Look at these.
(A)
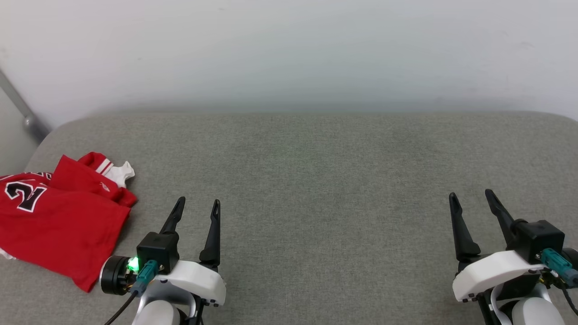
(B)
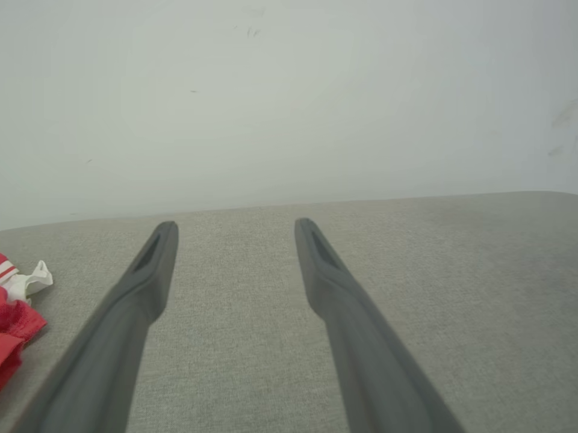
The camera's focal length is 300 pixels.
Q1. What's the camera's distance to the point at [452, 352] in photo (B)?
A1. 25.0 centimeters

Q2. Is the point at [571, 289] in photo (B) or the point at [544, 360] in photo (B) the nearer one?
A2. the point at [544, 360] in photo (B)

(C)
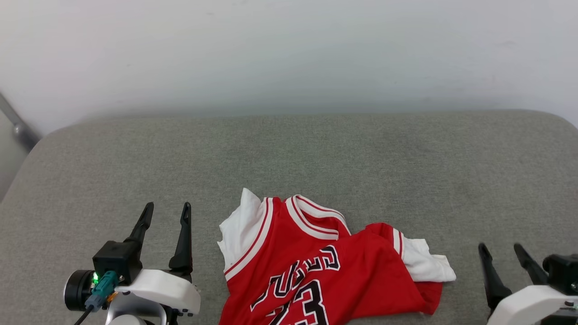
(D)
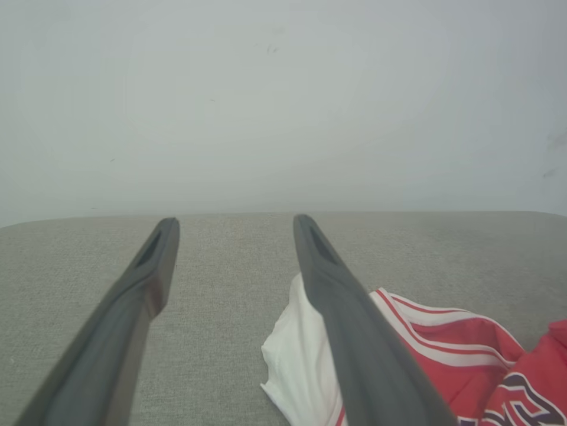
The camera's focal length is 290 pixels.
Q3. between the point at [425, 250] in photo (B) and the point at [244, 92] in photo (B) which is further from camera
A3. the point at [244, 92] in photo (B)

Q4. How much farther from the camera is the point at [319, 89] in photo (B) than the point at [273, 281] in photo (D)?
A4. 21.4 centimeters

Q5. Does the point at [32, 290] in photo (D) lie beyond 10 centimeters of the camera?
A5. yes

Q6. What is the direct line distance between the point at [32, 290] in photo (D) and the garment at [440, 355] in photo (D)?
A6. 41.3 centimeters

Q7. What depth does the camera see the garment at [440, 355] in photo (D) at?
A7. 26.5 centimeters

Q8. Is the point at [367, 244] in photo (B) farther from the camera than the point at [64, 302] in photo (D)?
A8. yes

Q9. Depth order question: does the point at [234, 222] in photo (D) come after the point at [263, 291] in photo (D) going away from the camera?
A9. yes

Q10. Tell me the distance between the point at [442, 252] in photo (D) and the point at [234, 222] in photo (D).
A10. 29.9 centimeters

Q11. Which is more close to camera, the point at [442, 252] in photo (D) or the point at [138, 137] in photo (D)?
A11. the point at [442, 252] in photo (D)

